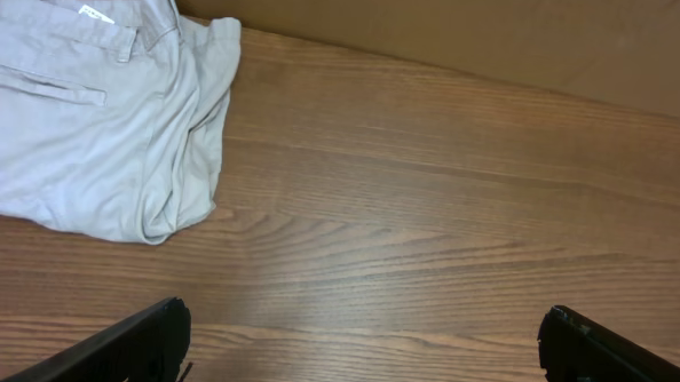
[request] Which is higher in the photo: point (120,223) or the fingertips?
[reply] In the photo, point (120,223) appears higher than the fingertips.
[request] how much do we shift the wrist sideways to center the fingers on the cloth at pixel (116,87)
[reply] It comes to 27.4 centimetres to the left.
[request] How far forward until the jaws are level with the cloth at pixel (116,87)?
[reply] 33.4 centimetres or so.
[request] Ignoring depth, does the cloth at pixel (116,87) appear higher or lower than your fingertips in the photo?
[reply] The cloth at pixel (116,87) is higher in the photo.
